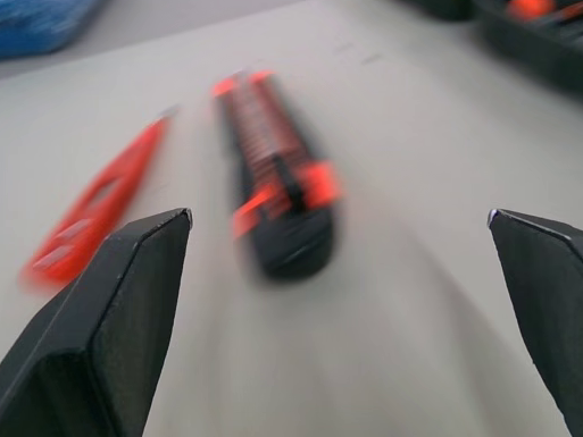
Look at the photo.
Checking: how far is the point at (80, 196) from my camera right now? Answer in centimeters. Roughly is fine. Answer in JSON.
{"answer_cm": 18}
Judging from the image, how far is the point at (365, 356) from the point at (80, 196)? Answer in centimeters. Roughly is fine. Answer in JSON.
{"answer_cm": 13}
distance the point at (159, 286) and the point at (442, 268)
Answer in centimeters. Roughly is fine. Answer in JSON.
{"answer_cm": 10}
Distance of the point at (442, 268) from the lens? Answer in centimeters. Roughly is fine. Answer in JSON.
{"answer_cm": 14}
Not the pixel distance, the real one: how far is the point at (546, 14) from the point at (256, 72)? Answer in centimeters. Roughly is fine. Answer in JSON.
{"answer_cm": 16}
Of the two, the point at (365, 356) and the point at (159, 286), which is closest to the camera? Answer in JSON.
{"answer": "point at (159, 286)"}
